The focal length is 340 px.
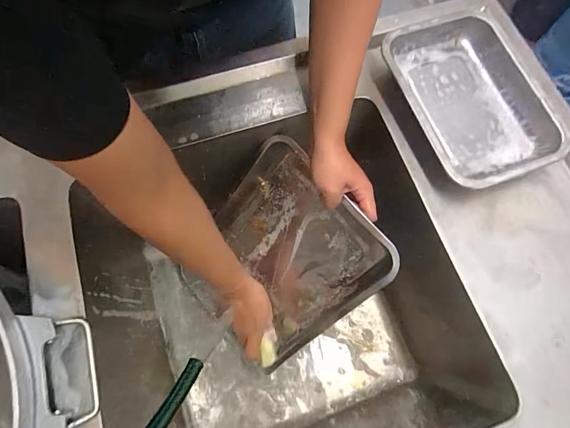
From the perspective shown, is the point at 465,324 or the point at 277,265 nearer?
the point at 465,324

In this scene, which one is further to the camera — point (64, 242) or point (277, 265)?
point (277, 265)

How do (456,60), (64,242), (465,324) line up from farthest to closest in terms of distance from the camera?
(456,60) > (465,324) > (64,242)

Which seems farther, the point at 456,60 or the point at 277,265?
the point at 277,265

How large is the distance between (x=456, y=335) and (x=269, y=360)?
0.318 m

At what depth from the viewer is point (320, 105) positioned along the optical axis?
1.534 ft

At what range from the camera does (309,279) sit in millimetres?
622

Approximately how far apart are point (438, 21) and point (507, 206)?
29.1cm

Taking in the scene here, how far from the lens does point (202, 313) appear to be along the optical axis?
2.217 ft

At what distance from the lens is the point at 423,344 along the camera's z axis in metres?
0.638

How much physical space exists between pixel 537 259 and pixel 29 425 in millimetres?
621

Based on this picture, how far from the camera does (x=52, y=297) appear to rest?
1.363ft

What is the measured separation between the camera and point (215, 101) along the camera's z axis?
1.640 feet

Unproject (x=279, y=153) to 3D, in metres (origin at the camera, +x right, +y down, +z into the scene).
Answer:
(-0.009, -0.102, 0.570)

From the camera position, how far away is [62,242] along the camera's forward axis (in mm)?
436

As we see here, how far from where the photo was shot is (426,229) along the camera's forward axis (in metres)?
0.486

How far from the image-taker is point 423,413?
1.833ft

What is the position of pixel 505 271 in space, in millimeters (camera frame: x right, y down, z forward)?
(291, 75, 453)

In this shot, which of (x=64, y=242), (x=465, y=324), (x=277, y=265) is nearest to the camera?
(x=64, y=242)

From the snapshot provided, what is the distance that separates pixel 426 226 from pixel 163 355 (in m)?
0.539

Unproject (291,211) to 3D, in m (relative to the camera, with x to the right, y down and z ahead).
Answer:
(0.011, -0.005, 0.610)

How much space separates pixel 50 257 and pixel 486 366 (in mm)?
588

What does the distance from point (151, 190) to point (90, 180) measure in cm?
5.8
